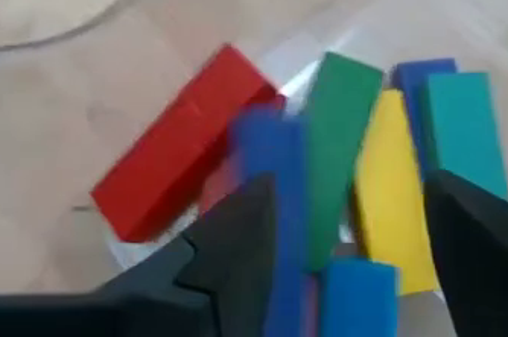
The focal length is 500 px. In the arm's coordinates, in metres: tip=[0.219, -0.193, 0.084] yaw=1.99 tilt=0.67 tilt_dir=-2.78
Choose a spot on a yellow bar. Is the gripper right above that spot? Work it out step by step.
Yellow bar: pixel (390, 187)
Where the gripper would land: (327, 216)
Gap right in the image ≈ 0.024 m
Gap up in the image ≈ 0.012 m
Image right, in the arm's axes = (cos(yaw), sin(yaw)) = (cos(1.99), sin(1.99)) = (-0.407, 0.913)
Image up, in the arm's axes = (-sin(yaw), cos(yaw)) = (-0.913, -0.407)
Move = gap right · image right + gap up · image up = 0.024 · (-0.407, 0.913) + 0.012 · (-0.913, -0.407) = (-0.021, 0.017) m
Goal = tip + move = (0.219, -0.193) + (-0.021, 0.017) = (0.198, -0.176) m
Distance to move = √((-0.021)² + 0.017²) = 0.027 m
Lined up (within 0.02 m)? 0.027 ≥ 0.02, so no
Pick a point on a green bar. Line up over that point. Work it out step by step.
Green bar: pixel (338, 126)
Where the gripper would land: (327, 216)
Gap right in the image ≈ 0.003 m
Gap up in the image ≈ 0.031 m
Image right, in the arm's axes = (cos(yaw), sin(yaw)) = (cos(1.99), sin(1.99)) = (-0.407, 0.913)
Image up, in the arm's axes = (-sin(yaw), cos(yaw)) = (-0.913, -0.407)
Move = gap right · image right + gap up · image up = 0.003 · (-0.407, 0.913) + 0.031 · (-0.913, -0.407) = (-0.030, -0.010) m
Goal = tip + move = (0.219, -0.193) + (-0.030, -0.010) = (0.189, -0.203) m
Distance to move = √((-0.030)² + (-0.010)²) = 0.032 m
Lined up before moving (within 0.02 m)? 0.032 ≥ 0.02, so no
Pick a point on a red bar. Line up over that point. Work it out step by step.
Red bar: pixel (180, 140)
Where the gripper would land: (327, 216)
Gap right in the image ≈ -0.052 m
Gap up in the image ≈ 0.025 m
Image right, in the arm's axes = (cos(yaw), sin(yaw)) = (cos(1.99), sin(1.99)) = (-0.407, 0.913)
Image up, in the arm's axes = (-sin(yaw), cos(yaw)) = (-0.913, -0.407)
Move = gap right · image right + gap up · image up = -0.052 · (-0.407, 0.913) + 0.025 · (-0.913, -0.407) = (-0.002, -0.058) m
Goal = tip + move = (0.219, -0.193) + (-0.002, -0.058) = (0.217, -0.251) m
Distance to move = √((-0.002)² + (-0.058)²) = 0.058 m
Lined up before moving (within 0.02 m)? 0.058 ≥ 0.02, so no
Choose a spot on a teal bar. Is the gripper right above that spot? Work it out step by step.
Teal bar: pixel (460, 135)
Where the gripper would land: (327, 216)
Gap right in the image ≈ 0.050 m
Gap up in the image ≈ 0.030 m
Image right, in the arm's axes = (cos(yaw), sin(yaw)) = (cos(1.99), sin(1.99)) = (-0.407, 0.913)
Image up, in the arm's axes = (-sin(yaw), cos(yaw)) = (-0.913, -0.407)
Move = gap right · image right + gap up · image up = 0.050 · (-0.407, 0.913) + 0.030 · (-0.913, -0.407) = (-0.048, 0.033) m
Goal = tip + move = (0.219, -0.193) + (-0.048, 0.033) = (0.171, -0.160) m
Distance to move = √((-0.048)² + 0.033²) = 0.058 m
Lined up (within 0.02 m)? 0.058 ≥ 0.02, so no
